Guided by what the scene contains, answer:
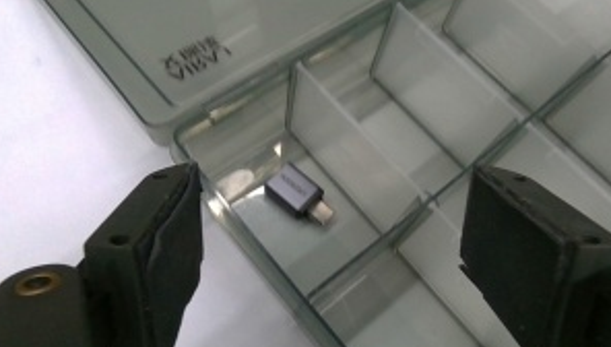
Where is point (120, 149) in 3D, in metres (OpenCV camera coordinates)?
(-0.073, -0.009, 0.177)

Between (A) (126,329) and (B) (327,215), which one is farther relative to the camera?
(B) (327,215)

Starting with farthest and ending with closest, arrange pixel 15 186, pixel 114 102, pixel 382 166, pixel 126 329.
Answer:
pixel 114 102 → pixel 15 186 → pixel 382 166 → pixel 126 329

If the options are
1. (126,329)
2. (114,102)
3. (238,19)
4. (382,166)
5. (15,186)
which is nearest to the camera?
(126,329)

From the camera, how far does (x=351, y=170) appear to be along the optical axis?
0.162 metres

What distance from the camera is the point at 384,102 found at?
0.200m

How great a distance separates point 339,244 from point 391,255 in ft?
0.065

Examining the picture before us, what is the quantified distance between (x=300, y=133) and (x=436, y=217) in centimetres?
6.8

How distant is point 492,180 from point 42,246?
0.496 feet

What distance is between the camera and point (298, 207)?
16.5 centimetres

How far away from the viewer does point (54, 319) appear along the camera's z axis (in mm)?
56

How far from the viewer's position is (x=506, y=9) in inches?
7.40

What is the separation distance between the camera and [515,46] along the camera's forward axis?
193 millimetres

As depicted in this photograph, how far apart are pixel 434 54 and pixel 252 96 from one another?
0.229 ft

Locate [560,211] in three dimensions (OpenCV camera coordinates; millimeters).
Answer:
(37, 6, 65)

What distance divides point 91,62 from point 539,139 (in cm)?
18.0

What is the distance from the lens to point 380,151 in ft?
0.458

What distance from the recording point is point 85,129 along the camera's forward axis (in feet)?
0.590

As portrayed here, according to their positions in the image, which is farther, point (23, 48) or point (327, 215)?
point (23, 48)

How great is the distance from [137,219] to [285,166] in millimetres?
100

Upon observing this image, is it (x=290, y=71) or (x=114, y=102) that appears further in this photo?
(x=114, y=102)

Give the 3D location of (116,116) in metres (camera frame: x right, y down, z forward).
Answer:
(-0.078, -0.023, 0.184)

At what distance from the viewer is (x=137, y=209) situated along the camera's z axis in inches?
3.05
